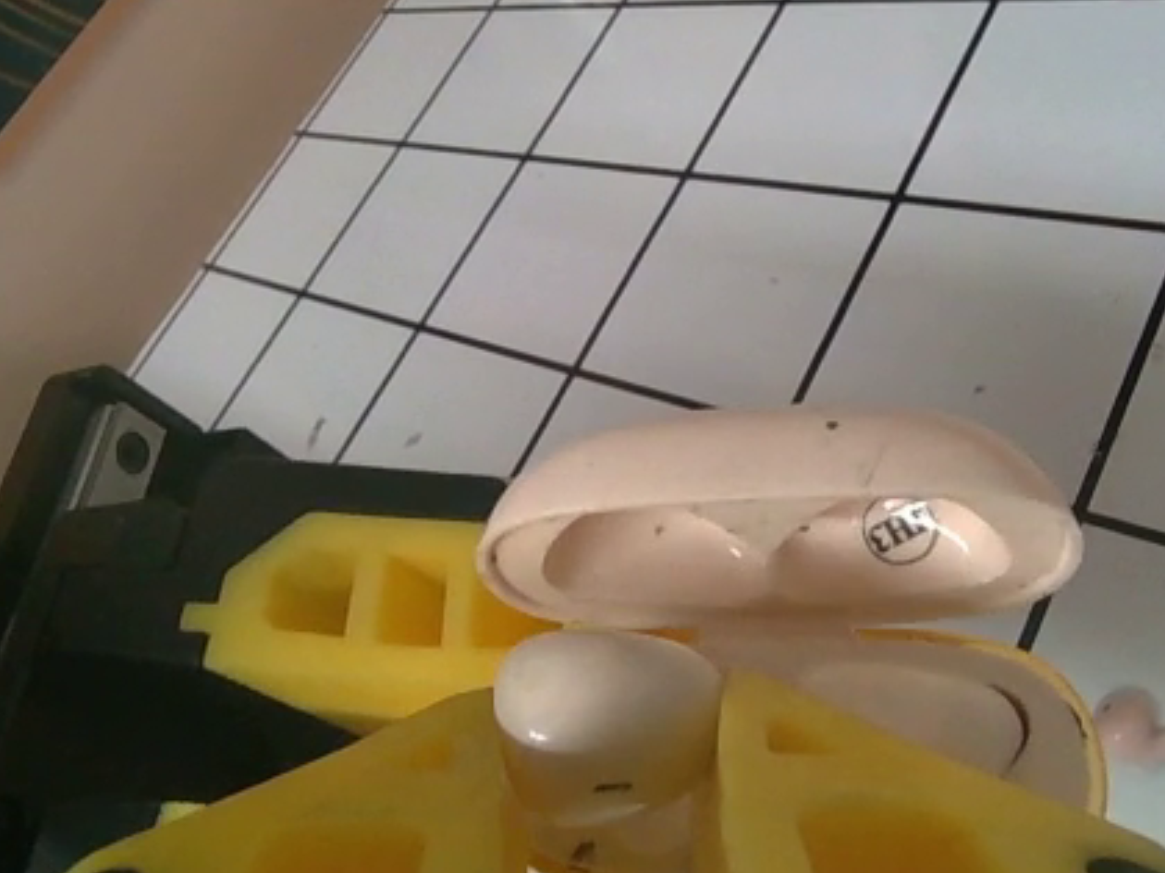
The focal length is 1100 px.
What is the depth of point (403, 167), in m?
0.589
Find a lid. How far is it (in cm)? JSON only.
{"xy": [844, 519], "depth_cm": 9.9}
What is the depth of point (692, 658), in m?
0.085
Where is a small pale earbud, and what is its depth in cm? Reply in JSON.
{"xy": [603, 713], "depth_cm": 7.9}
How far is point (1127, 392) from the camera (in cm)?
32.0
